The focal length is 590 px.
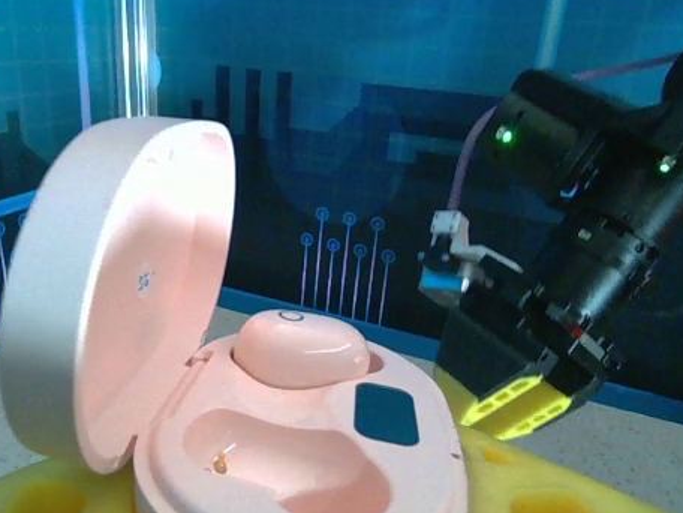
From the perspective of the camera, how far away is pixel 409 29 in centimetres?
64.0

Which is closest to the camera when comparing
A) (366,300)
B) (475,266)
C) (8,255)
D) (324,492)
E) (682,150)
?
(324,492)

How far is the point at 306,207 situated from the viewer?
0.751 m

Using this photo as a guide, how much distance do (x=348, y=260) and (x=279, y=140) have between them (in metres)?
0.176

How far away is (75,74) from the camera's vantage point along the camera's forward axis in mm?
676

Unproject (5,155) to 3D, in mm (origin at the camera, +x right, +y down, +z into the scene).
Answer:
(-368, -111, 606)

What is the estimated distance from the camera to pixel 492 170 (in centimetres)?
66.0

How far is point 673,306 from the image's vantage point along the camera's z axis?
644mm

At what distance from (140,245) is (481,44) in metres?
0.615

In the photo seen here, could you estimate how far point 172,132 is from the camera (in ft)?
0.213

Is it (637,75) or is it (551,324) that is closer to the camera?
(551,324)

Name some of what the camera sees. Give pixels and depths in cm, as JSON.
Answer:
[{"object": "pink charging case", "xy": [309, 476], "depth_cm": 7.0}]

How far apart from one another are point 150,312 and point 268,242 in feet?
2.320

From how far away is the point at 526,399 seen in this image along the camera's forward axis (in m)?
0.372

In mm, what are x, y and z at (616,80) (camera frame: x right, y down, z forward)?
(271, -174, 595)

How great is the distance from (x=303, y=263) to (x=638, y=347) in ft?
1.328

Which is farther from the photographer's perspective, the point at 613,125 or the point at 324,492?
the point at 613,125

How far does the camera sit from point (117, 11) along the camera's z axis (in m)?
0.706
